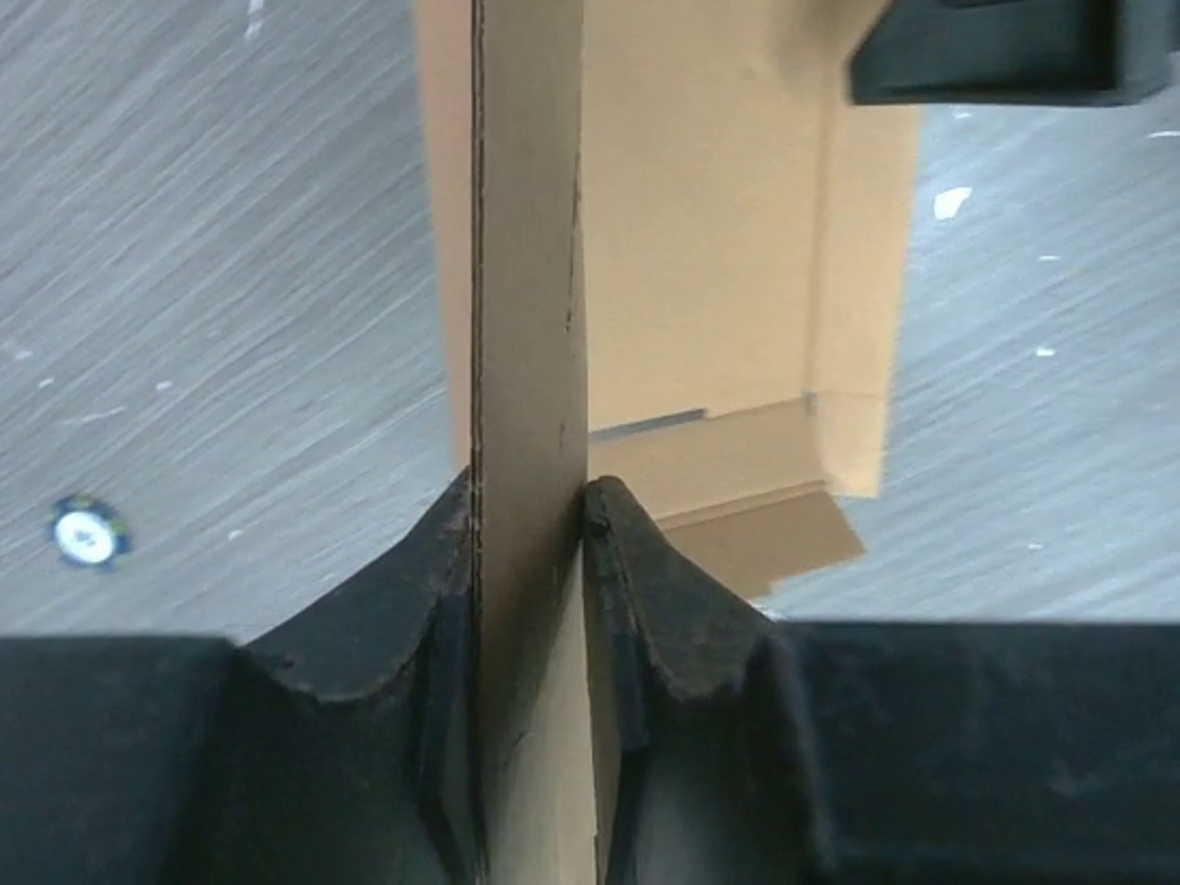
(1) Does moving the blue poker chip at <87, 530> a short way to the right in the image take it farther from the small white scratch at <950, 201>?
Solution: No.
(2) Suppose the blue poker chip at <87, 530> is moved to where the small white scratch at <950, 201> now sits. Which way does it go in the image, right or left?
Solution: Right.
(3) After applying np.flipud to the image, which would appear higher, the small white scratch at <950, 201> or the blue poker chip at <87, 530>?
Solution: The blue poker chip.
